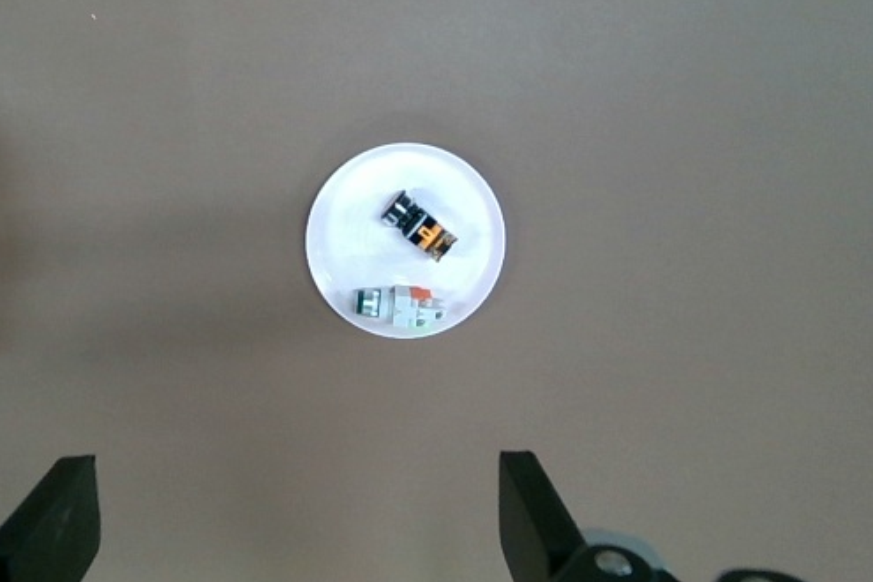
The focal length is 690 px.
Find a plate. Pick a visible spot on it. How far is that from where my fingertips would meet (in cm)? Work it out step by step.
Where the fingertips would meet: at (297, 466), depth ≈ 16.4 cm
Plate: at (357, 251), depth ≈ 65.0 cm
Ahead = object depth - fingertip depth = 65.0 - 16.4 = 48.6 cm
Right of the fingertips ≈ 2.4 cm
Down from the fingertips ≈ -2.8 cm
Total distance = sqrt(ahead^2 + right^2 + down^2) = sqrt(48.6^2 + 2.4^2 + (-2.8)^2) = 48.7 cm
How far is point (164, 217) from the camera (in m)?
0.655
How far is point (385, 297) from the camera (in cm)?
63.9
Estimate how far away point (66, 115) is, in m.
0.643
